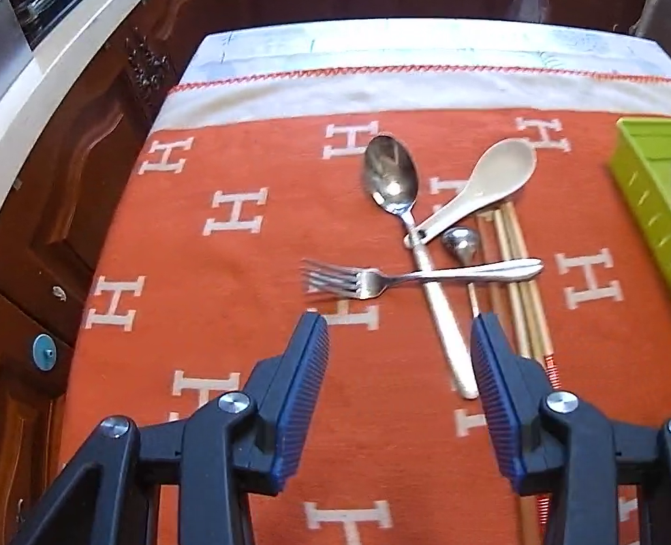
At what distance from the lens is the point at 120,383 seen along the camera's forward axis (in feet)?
0.848

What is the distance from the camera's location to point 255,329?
0.271 meters

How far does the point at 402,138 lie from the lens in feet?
1.126

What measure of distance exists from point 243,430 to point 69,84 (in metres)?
0.446

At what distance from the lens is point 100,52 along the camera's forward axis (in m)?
0.417

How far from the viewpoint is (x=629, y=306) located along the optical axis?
24.4 cm

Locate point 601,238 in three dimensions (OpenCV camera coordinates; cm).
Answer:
(20.2, -2.1, 27.4)

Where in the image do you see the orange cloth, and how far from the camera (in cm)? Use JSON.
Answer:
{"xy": [196, 320], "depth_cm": 27.8}

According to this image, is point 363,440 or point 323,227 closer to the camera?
point 363,440

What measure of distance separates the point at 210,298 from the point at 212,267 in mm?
25

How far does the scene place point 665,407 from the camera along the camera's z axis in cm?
20.4

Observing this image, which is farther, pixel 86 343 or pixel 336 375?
pixel 86 343

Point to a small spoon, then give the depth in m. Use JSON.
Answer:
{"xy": [460, 243], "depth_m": 0.282}

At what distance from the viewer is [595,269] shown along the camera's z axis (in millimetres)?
261

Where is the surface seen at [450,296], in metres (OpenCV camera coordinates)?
(0.075, 0.016, 0.268)

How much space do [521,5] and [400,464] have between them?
1005 millimetres

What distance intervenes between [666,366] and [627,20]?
1092 millimetres

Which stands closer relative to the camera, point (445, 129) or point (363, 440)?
point (363, 440)

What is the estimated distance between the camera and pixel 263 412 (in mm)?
85
